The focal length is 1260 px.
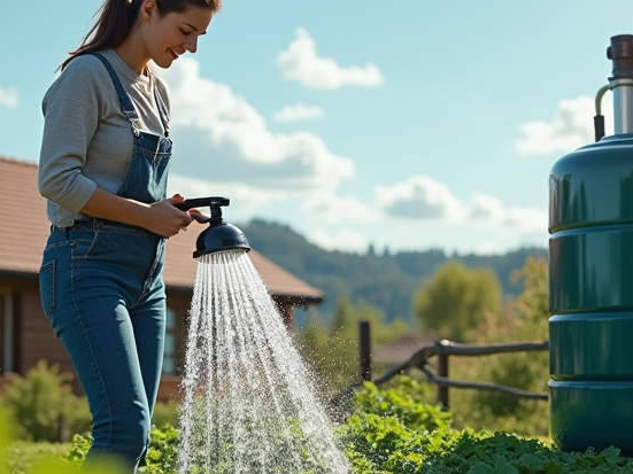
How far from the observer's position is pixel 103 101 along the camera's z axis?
3900 millimetres

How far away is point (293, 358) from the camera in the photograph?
5.88 meters

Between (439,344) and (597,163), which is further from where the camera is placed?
(439,344)

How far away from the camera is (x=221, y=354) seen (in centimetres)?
624

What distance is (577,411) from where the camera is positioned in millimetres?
5007

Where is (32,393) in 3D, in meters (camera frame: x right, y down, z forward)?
(-3.75, 2.06, 16.53)

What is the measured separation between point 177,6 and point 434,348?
8.14 m

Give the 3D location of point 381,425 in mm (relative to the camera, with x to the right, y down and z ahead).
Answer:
(298, 857, 5686)

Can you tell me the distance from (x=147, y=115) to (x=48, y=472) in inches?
127

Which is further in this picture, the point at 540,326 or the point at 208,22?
the point at 540,326

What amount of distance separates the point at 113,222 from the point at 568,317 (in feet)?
6.97

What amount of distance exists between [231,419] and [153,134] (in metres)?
2.67

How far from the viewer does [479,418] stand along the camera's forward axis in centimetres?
1463

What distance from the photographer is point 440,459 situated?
4802 millimetres

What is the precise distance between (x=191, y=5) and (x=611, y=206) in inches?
73.0

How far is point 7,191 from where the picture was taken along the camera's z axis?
24654mm

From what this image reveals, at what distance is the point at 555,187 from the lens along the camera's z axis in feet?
16.9

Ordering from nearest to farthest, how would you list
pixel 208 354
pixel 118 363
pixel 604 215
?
pixel 118 363
pixel 604 215
pixel 208 354

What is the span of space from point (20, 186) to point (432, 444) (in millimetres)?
21121

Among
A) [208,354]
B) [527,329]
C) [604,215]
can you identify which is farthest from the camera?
[527,329]

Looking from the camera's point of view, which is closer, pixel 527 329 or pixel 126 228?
pixel 126 228

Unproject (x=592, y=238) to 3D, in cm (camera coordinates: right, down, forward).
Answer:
(108, 1, 493)

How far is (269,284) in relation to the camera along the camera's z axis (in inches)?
946
